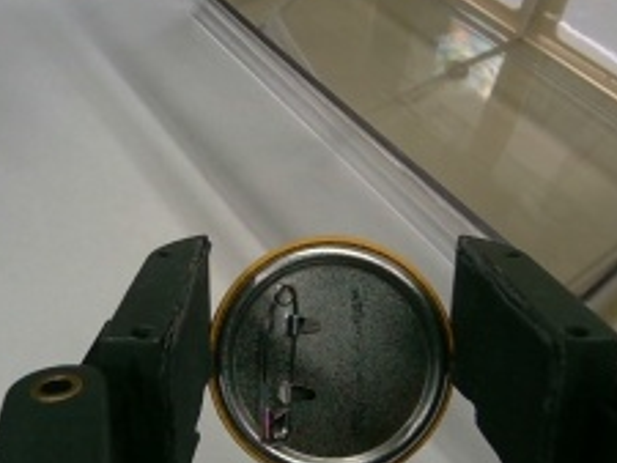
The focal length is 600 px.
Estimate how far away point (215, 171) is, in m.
0.260
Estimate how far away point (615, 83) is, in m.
0.280
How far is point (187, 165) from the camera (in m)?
0.262
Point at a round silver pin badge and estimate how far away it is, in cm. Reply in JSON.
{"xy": [333, 338], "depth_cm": 8.7}
